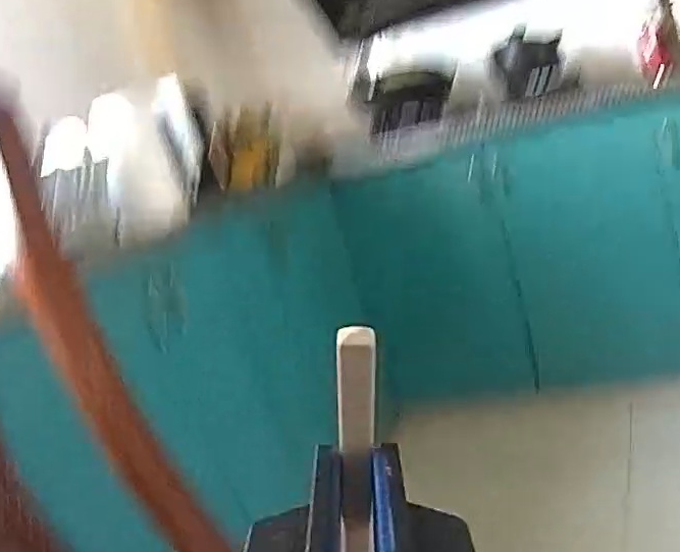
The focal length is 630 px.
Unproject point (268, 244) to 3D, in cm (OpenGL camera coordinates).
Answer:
(-15.5, 6.8, -135.8)

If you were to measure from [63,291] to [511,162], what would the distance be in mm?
1231

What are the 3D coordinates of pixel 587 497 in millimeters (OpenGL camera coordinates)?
(526, -468, -1203)

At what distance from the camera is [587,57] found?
5.689 feet

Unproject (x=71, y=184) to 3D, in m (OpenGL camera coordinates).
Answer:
(-0.453, 0.157, -0.989)

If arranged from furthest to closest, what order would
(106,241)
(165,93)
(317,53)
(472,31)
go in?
(317,53) → (472,31) → (165,93) → (106,241)

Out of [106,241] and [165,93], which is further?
[165,93]

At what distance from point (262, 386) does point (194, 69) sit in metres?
1.16

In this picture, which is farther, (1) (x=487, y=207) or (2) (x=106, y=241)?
(1) (x=487, y=207)

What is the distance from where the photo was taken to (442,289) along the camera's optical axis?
5.351 ft

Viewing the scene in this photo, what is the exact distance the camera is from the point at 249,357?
123.5 centimetres

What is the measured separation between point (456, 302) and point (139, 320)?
89.6 centimetres

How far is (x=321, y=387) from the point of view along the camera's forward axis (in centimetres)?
144.5

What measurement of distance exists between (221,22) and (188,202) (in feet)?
3.95

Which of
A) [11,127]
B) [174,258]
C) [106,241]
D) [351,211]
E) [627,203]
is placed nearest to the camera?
[11,127]

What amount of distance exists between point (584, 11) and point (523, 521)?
146.4 cm

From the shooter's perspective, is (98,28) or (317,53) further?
(317,53)

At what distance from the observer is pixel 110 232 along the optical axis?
1061mm

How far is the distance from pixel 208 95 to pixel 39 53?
649 mm

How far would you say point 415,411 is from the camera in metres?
1.79

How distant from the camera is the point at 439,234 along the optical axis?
158.7cm

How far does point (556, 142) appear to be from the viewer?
1.40 meters

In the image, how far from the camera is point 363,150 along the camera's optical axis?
1599 millimetres
